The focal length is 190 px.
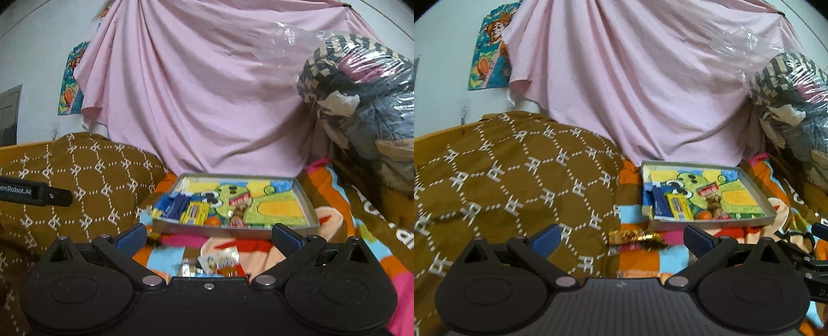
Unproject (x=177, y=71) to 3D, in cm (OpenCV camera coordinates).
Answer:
(-11.1, -36.7, 58.7)

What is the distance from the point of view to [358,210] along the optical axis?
374 mm

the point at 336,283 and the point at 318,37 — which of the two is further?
the point at 318,37

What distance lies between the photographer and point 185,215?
43.0 centimetres

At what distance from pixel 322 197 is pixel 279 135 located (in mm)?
273

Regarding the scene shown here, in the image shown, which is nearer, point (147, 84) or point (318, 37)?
point (318, 37)

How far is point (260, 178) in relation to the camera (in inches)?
22.54

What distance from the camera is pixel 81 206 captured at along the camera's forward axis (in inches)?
14.82

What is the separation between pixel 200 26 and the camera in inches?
21.98

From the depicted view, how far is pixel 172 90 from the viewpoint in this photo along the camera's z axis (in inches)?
24.10

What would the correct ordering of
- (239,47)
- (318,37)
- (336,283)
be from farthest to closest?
(239,47) > (318,37) > (336,283)

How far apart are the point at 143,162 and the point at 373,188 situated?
669 mm

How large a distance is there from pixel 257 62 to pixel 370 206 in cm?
58.8

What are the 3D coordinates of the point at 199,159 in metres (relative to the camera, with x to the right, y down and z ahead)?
(-0.031, -0.058, 0.614)

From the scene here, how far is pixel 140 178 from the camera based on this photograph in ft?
1.64

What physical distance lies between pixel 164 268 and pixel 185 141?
411mm

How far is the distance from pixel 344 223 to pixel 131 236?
1.284 feet

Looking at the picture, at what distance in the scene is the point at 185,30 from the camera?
1.856 ft

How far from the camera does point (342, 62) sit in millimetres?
317

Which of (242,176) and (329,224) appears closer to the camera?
(329,224)

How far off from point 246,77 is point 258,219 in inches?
18.46

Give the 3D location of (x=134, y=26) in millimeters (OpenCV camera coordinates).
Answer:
(-291, -588, 538)

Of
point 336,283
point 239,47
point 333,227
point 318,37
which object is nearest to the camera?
point 336,283
